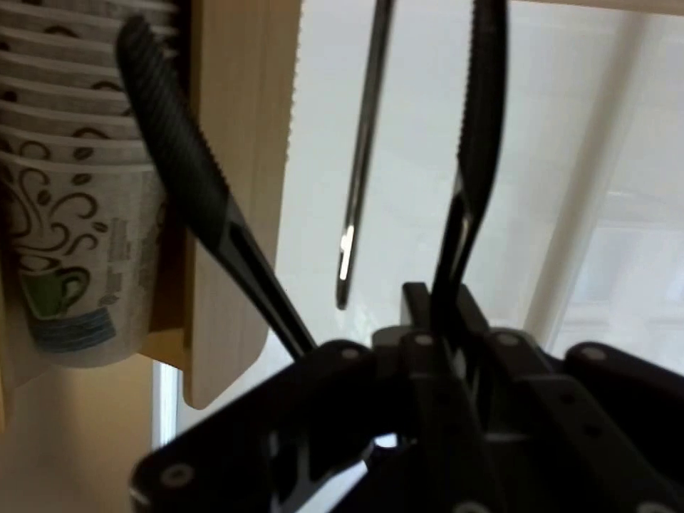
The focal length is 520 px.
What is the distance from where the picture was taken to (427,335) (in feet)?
0.42

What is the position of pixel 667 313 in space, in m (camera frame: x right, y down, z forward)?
(0.478, 0.084, 0.772)

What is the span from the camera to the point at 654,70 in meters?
0.65

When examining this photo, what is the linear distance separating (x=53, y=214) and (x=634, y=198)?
2.369 feet

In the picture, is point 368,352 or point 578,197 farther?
point 578,197

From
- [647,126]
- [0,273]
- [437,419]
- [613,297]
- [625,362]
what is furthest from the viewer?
[613,297]

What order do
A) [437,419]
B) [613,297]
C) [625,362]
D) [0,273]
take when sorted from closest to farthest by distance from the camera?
[437,419] → [625,362] → [0,273] → [613,297]

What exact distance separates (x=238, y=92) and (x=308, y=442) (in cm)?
20.3

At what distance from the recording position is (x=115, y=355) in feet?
0.90

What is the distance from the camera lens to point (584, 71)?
2.183ft

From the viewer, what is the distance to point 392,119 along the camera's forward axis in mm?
714

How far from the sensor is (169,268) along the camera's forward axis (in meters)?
0.29

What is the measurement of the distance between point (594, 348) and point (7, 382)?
0.861 feet

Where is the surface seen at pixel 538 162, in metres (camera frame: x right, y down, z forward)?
(0.270, -0.129, 0.722)

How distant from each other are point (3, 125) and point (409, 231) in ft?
2.00

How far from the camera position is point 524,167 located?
0.73m

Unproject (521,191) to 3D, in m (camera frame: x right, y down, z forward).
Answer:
(0.253, -0.092, 0.742)

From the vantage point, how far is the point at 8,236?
0.24 meters

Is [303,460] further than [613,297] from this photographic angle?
No

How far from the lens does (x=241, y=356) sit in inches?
13.41

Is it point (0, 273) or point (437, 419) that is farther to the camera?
point (0, 273)

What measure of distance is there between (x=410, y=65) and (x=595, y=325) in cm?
47.9
